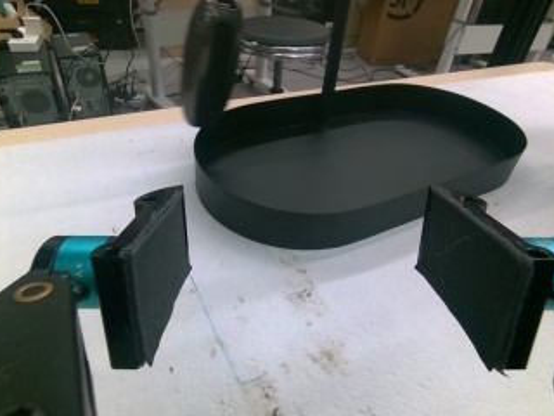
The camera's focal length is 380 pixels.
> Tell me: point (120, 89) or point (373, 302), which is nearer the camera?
Point (373, 302)
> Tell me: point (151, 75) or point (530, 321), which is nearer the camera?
Point (530, 321)
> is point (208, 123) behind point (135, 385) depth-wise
Yes
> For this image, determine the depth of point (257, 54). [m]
Roughly 1.087 m
